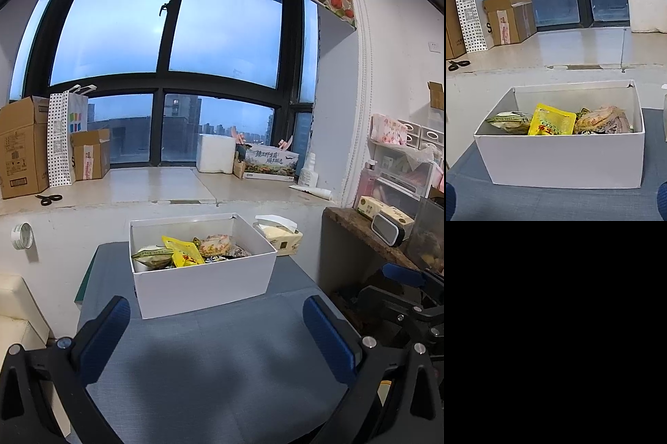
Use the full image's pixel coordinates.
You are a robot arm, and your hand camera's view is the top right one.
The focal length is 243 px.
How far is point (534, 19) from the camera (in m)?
1.096
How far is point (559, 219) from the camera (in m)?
0.363
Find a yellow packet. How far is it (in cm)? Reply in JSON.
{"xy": [550, 121], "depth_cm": 48.0}
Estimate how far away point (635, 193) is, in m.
0.382
